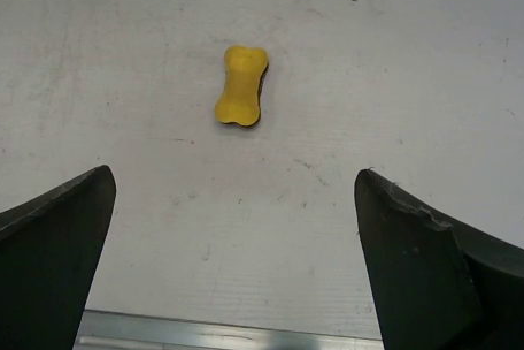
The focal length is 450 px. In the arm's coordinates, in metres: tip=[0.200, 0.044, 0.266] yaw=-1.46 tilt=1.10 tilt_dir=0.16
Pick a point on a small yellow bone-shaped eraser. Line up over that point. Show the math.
Small yellow bone-shaped eraser: at (237, 106)
Going straight down, the gripper lands at: (274, 206)
Gap right in the picture ≈ -0.031 m
Gap up in the picture ≈ 0.086 m
Picture right, in the arm's axes = (cos(yaw), sin(yaw)) = (cos(-1.46), sin(-1.46)) = (0.111, -0.994)
Picture up, in the arm's axes = (-sin(yaw), cos(yaw)) = (0.994, 0.111)
Move = gap right * picture right + gap up * picture up = -0.031 * (0.111, -0.994) + 0.086 * (0.994, 0.111) = (0.082, 0.040) m
Target = tip + move = (0.200, 0.044) + (0.082, 0.040) = (0.282, 0.084) m
Length of the move = sqrt(0.082^2 + 0.040^2) = 0.091 m
Already lined up (within 0.02 m)? 0.091 >= 0.02, so no
